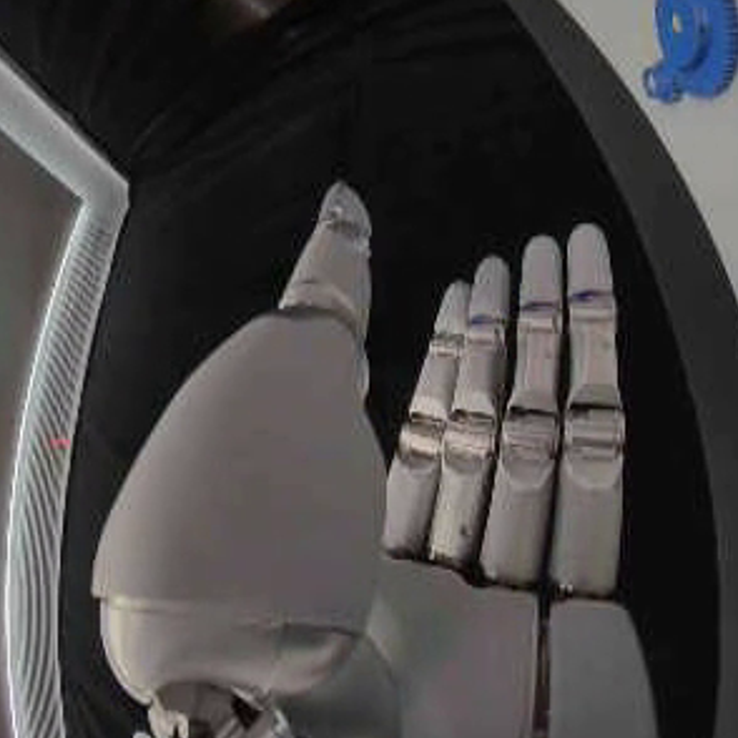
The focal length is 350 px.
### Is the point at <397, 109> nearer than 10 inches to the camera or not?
no

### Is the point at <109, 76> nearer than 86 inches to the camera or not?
yes

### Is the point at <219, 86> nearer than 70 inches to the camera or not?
yes

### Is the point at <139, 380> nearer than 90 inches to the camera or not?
yes

